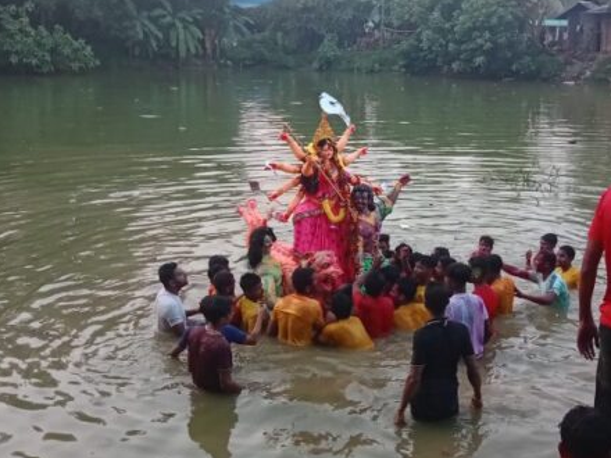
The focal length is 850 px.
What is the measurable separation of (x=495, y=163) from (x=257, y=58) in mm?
40861

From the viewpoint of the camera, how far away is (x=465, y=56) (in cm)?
4463

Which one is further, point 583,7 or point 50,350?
point 583,7

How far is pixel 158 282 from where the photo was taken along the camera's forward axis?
366 inches

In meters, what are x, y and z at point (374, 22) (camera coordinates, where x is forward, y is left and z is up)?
(56.39, -4.60, 13.78)

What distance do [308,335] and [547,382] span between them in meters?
2.04

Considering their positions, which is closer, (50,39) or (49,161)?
(49,161)

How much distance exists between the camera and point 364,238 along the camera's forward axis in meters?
8.59

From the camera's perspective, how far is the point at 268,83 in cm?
4229

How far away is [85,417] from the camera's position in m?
6.11

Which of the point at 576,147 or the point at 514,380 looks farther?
the point at 576,147

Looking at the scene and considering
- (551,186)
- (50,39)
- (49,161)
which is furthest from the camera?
(50,39)

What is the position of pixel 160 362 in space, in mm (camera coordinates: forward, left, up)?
(7101, 1206, -1115)

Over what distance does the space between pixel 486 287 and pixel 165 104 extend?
76.8 ft

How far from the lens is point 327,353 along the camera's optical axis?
7252 millimetres

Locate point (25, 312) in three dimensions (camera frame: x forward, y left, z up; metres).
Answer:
(8.30, 2.70, -0.81)

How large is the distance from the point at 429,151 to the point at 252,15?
4500 centimetres

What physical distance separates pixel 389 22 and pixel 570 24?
1230cm

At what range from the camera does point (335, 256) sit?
27.3 feet

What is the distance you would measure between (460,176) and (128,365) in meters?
9.27

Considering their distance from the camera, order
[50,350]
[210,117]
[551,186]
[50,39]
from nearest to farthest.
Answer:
[50,350] < [551,186] < [210,117] < [50,39]

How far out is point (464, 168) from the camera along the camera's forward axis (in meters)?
16.0

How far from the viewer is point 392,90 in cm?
3787
